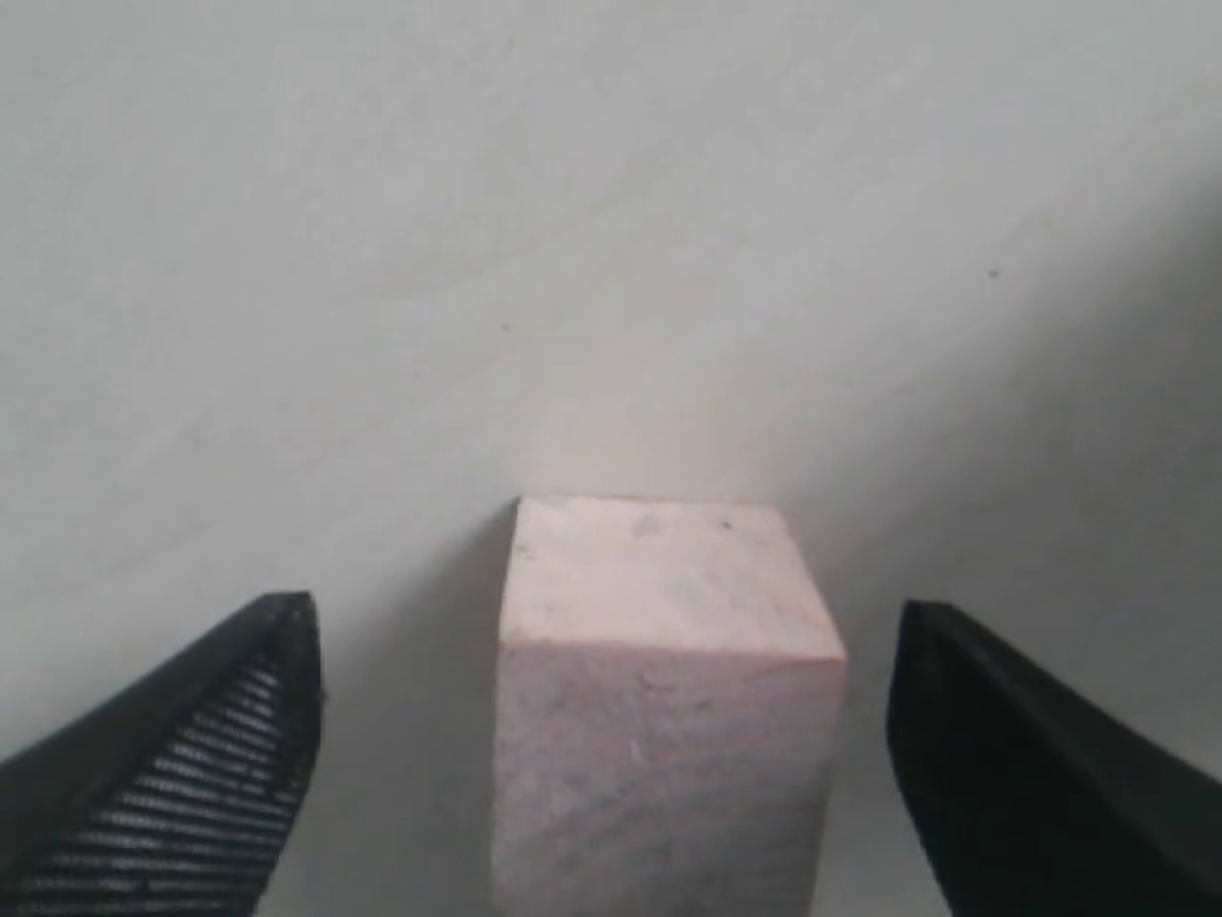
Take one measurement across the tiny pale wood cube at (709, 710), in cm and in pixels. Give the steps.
True size ≈ 3.7 cm
Opposite edges: (494, 705), (840, 714)
Size in pixels = √((840 - 494)² + (714 - 705)²) = 346 px
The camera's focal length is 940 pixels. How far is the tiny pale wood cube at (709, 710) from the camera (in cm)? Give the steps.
Distance from the camera = focal length × true size / size in pixels = 940 × 3.7 / 346 = 10.1 cm
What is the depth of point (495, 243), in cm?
12.4
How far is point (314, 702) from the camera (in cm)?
11.7
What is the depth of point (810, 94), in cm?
11.9
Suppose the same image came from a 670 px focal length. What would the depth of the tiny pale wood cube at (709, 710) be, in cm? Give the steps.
Distance from the camera = focal length × true size / size in pixels = 670 × 3.7 / 346 = 7.2 cm
